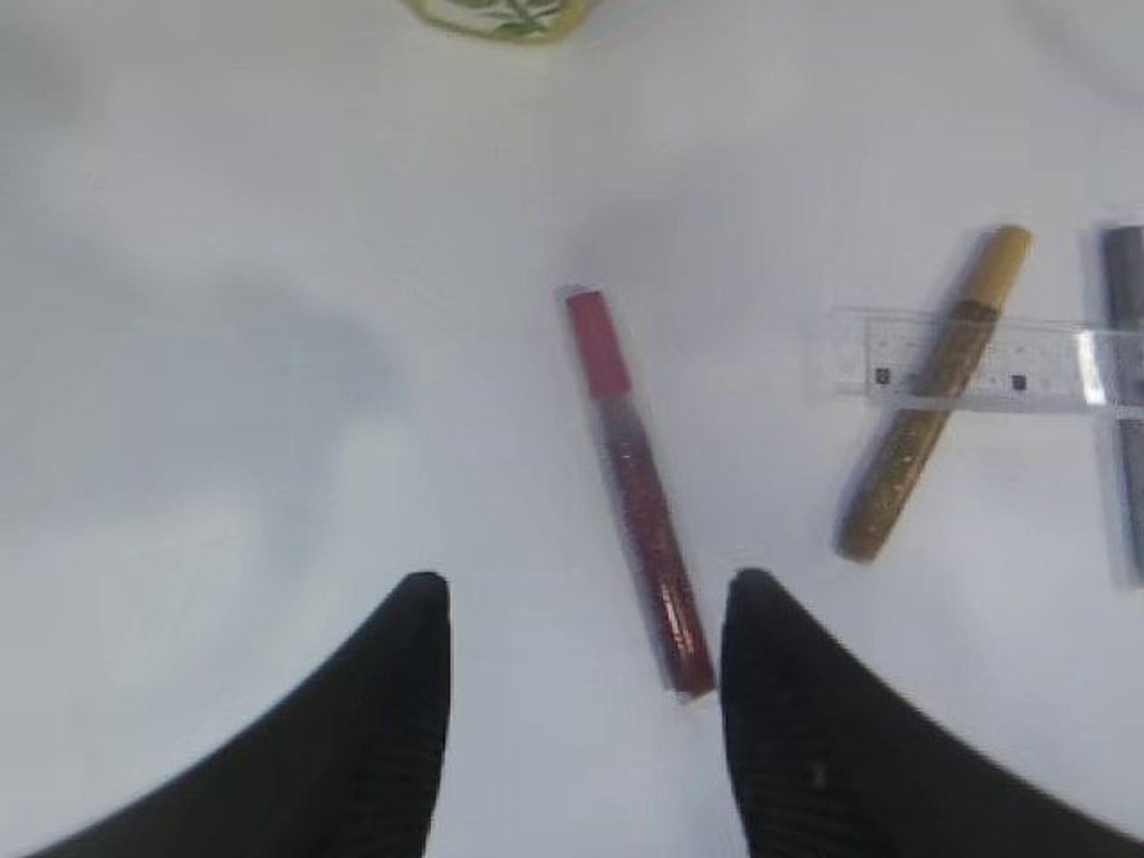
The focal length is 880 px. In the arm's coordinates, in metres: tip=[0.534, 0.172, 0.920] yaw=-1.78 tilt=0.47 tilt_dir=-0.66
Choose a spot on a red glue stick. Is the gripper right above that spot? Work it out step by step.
Red glue stick: pixel (639, 492)
Spot straight below the gripper: (476, 529)
Offset right in the picture ≈ 0.048 m
Offset up in the picture ≈ 0.011 m
Picture right, in the arm's axes = (cos(yaw), sin(yaw)) = (cos(-1.78), sin(-1.78)) = (-0.208, -0.978)
Picture up, in the arm's axes = (-sin(yaw), cos(yaw)) = (0.978, -0.208)
Move = offset right · picture right + offset up · picture up = 0.048 · (-0.208, -0.978) + 0.011 · (0.978, -0.208) = (0.001, -0.049) m
Goal = tip + move = (0.534, 0.172) + (0.001, -0.049) = (0.535, 0.123) m
Length of the move = √(0.001² + (-0.049)²) = 0.049 m
Lined up (within 0.02 m)? 0.049 ≥ 0.02, so no
